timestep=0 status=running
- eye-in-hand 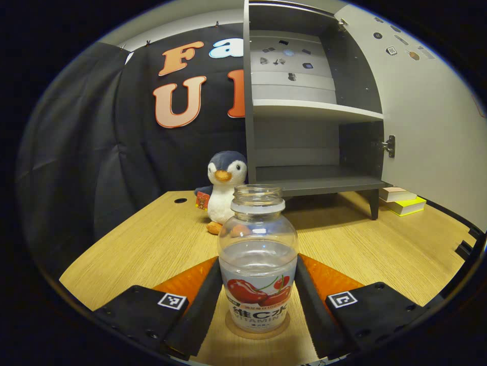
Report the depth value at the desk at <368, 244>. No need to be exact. about 265 mm
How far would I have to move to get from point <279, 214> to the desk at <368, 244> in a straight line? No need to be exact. about 327 mm
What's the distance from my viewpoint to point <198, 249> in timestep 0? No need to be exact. about 325 mm
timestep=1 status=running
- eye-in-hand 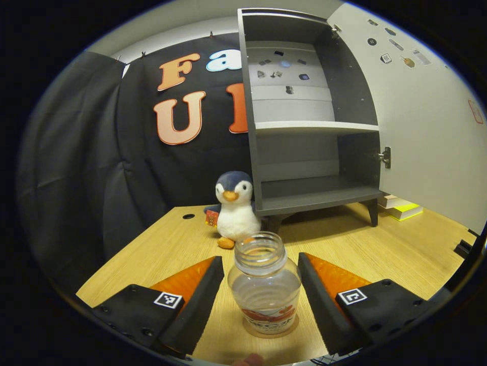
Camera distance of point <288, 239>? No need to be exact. about 419 mm
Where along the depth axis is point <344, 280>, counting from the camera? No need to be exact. about 76 mm
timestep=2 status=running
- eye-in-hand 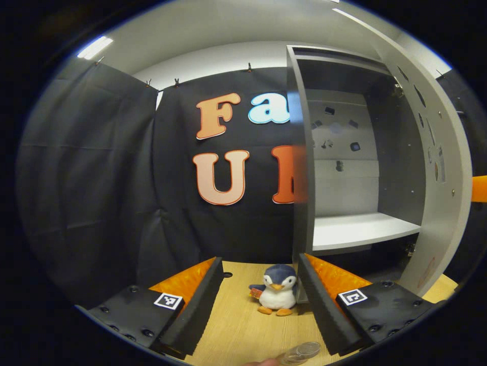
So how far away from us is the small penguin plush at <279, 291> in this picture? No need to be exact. about 365 mm
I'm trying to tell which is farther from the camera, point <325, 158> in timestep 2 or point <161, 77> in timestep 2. point <161, 77> in timestep 2
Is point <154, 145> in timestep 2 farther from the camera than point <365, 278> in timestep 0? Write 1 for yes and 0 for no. 1
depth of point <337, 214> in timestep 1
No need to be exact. about 501 mm
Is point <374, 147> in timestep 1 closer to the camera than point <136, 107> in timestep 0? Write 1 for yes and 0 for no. 1
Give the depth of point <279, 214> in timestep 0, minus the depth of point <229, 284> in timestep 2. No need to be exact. -446 mm
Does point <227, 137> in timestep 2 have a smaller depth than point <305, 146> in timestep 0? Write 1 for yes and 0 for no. 0
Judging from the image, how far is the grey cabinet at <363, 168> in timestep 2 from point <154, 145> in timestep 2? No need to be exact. about 1125 mm
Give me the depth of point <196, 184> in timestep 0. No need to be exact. about 809 mm
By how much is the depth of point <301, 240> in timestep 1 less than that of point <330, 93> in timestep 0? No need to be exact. 85 mm
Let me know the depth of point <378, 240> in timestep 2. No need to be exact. about 260 mm
